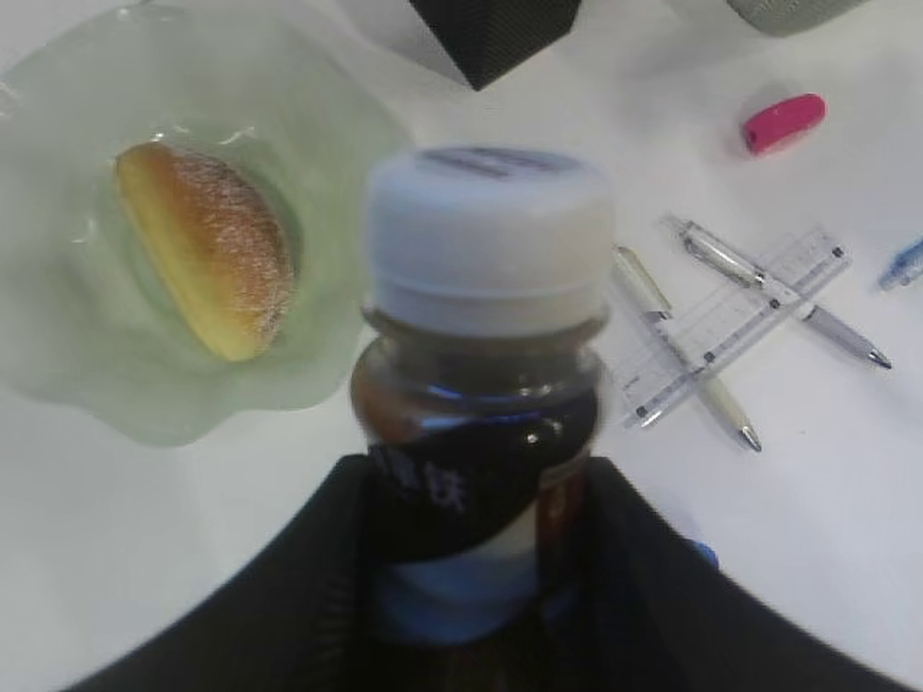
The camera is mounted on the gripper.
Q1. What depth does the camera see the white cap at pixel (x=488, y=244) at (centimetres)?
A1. About 7.9 centimetres.

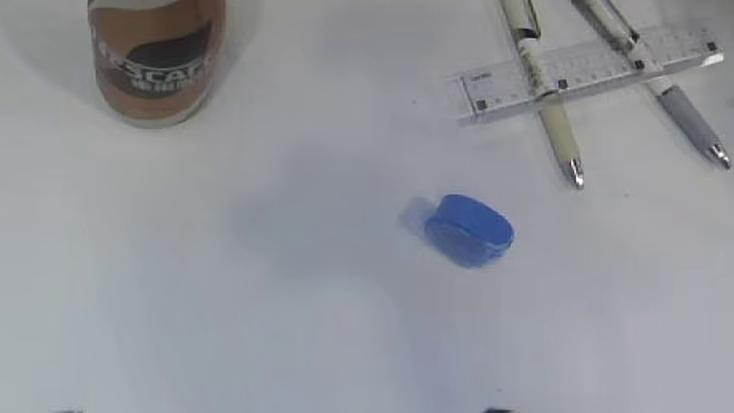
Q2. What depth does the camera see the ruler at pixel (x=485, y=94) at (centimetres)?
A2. About 42.8 centimetres.

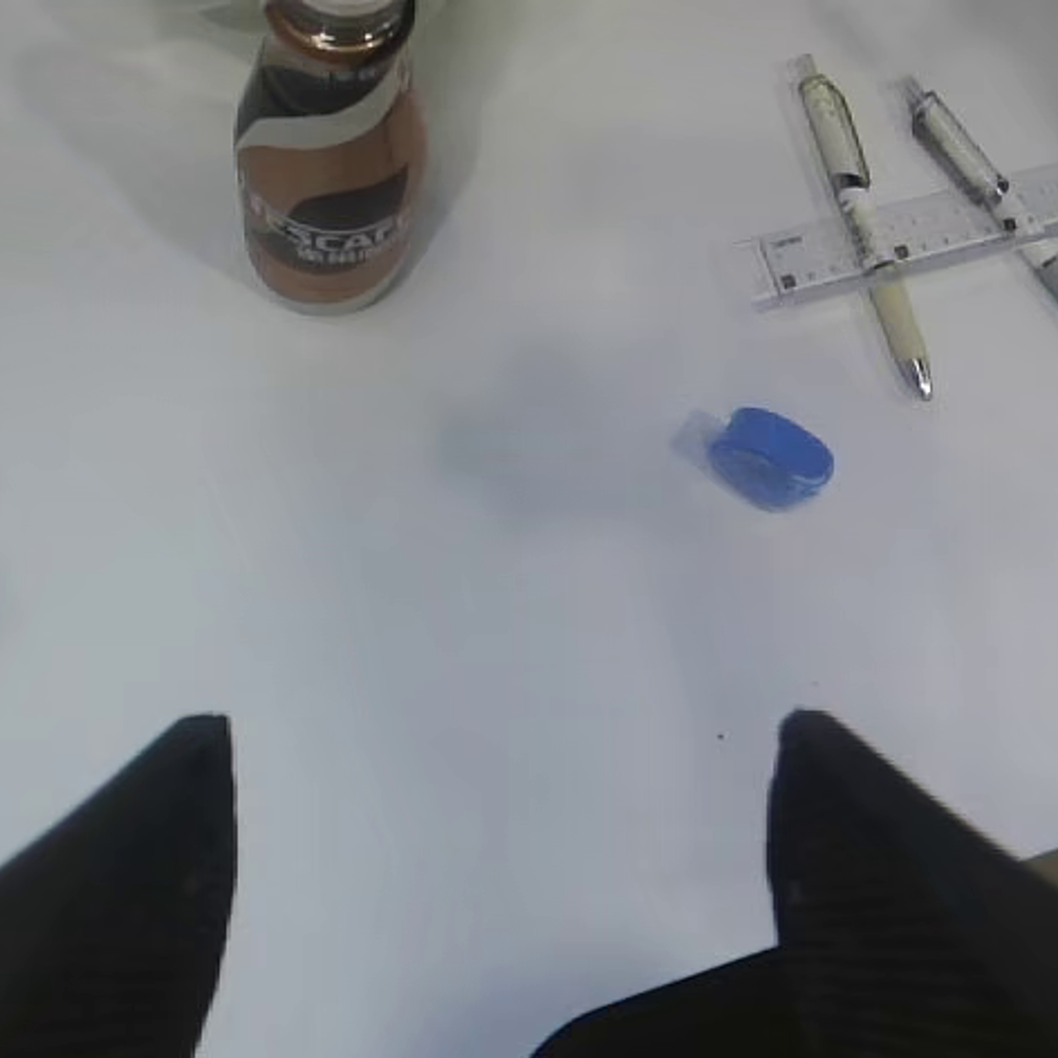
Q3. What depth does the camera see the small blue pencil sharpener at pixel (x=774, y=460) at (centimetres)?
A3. About 37.4 centimetres.

